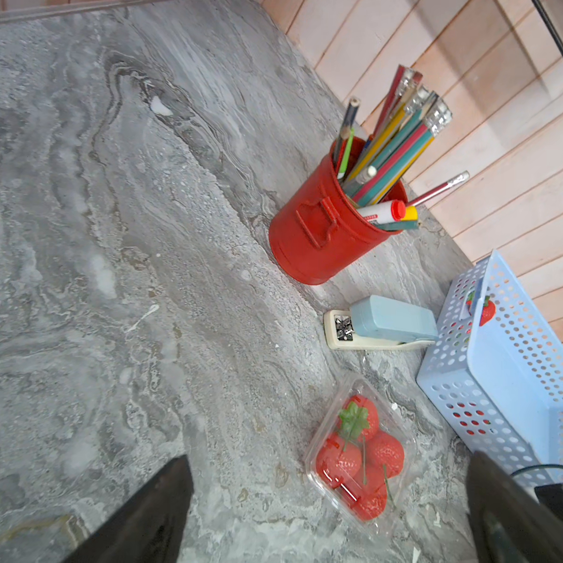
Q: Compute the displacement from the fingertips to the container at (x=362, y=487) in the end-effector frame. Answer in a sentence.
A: Your fingertips get to the container at (x=362, y=487) if you move the hand 2.8 cm right, 16.3 cm down and 9.8 cm forward.
